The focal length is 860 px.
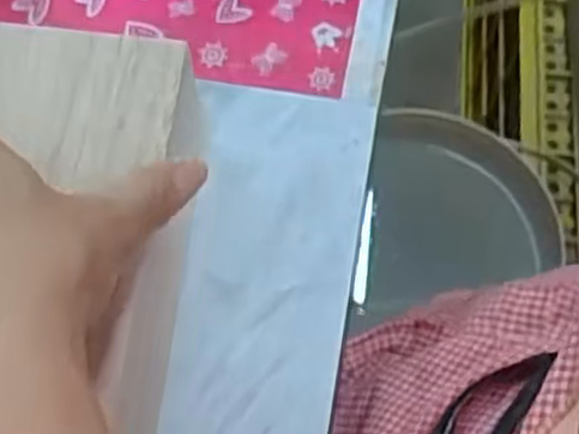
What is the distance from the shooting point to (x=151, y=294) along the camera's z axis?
40.4cm

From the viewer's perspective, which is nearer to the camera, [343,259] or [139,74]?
[139,74]

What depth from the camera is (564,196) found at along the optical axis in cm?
86.3

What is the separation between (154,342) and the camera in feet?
1.296

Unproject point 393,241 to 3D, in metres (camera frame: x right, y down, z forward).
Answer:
(0.098, 0.023, 0.811)

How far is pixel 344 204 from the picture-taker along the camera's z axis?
1.408 ft

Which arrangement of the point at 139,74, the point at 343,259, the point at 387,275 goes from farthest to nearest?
the point at 387,275 > the point at 343,259 > the point at 139,74

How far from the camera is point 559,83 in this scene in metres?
0.910

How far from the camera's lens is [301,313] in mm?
406

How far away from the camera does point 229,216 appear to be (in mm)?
420

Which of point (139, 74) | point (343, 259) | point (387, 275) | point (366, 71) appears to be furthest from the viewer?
point (387, 275)

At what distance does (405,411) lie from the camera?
406 mm

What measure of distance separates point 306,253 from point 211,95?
0.101 m

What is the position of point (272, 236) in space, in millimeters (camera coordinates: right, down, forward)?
(-8, 10, 418)

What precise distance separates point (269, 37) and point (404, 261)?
0.379 m

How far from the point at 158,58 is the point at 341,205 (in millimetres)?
124

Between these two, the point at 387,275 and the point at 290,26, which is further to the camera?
the point at 387,275

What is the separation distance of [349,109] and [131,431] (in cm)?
19.3

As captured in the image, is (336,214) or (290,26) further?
(290,26)

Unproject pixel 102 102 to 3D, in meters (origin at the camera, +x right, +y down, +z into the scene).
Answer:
(-0.075, -0.046, 0.344)

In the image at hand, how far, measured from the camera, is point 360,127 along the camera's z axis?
44.6cm

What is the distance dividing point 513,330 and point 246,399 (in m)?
0.130

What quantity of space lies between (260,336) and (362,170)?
101 mm
